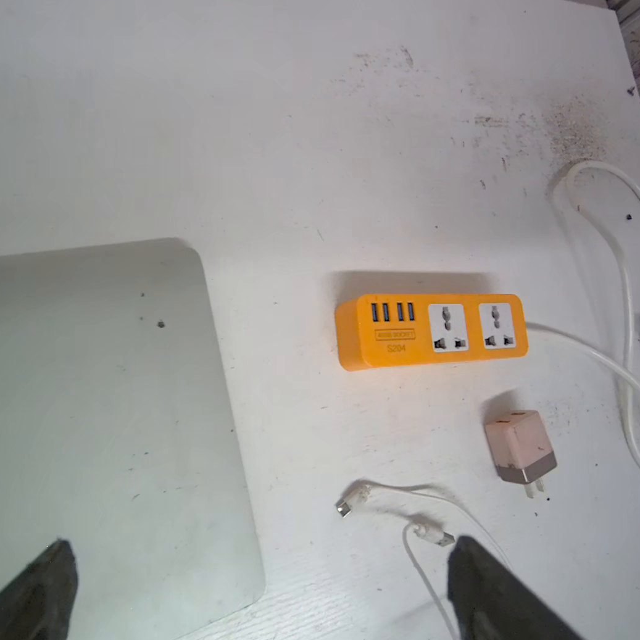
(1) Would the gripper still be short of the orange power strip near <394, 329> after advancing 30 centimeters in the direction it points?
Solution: No.
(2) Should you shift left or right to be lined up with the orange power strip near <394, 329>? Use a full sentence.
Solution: In the photo, the orange power strip near <394, 329> is found to the right of the gripper.
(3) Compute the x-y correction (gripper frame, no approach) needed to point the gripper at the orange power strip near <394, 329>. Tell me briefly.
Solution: Move the gripper 9.0 centimeters right and 4.7 centimeters down.
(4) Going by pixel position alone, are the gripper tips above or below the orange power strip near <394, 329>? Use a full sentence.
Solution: The gripper tips appear below the orange power strip near <394, 329> in the photo.
